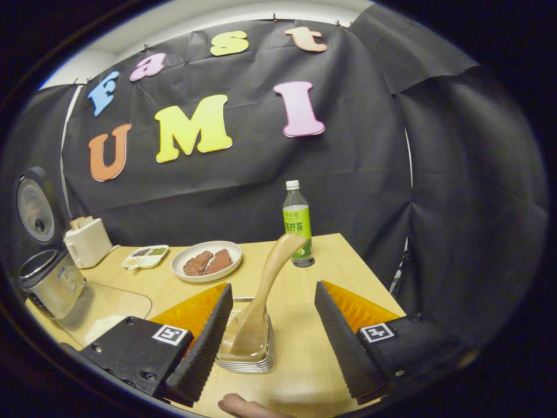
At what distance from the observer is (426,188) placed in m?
0.61

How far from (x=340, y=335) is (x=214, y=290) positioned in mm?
97

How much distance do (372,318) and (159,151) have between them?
889 mm

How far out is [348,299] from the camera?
0.342 ft

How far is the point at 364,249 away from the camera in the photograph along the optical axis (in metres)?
0.80

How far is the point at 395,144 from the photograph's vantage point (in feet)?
2.21

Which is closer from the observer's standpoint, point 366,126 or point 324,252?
point 324,252

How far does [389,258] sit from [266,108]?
99.8 centimetres

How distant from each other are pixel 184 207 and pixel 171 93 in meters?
0.63

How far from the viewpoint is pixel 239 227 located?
30.54 inches

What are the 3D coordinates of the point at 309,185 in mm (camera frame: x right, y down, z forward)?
(127, -109, 745)

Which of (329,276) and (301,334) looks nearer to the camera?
(301,334)

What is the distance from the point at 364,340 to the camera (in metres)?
0.06

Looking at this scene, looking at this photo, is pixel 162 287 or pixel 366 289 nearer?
pixel 366 289

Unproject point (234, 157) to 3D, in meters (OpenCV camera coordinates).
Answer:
(-0.176, -0.241, 0.714)

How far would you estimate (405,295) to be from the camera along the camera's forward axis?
744 mm

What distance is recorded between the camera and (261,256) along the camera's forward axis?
50.1cm
